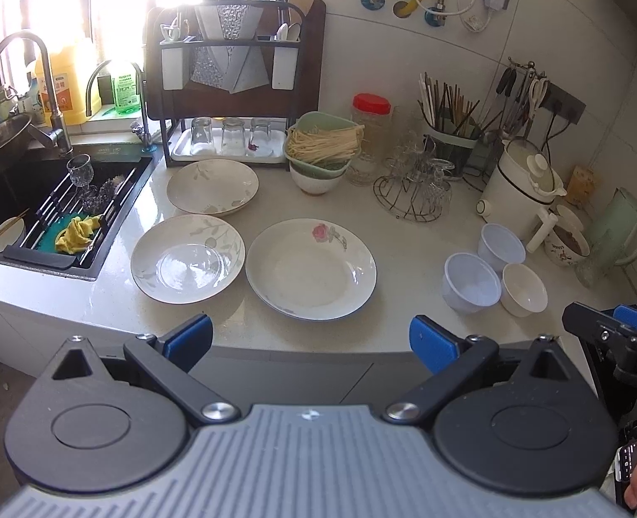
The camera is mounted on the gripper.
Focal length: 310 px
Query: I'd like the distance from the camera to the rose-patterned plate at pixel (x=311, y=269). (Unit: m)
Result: Maybe 0.501m.
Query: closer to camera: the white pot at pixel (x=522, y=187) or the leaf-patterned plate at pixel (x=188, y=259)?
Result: The leaf-patterned plate sits closer.
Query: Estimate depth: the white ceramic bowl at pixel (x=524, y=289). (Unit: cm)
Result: Around 53.9cm.
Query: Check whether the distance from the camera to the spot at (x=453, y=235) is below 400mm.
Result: no
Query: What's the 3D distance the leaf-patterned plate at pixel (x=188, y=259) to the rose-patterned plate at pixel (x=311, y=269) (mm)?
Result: Just about 201mm.
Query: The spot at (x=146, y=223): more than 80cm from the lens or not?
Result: no
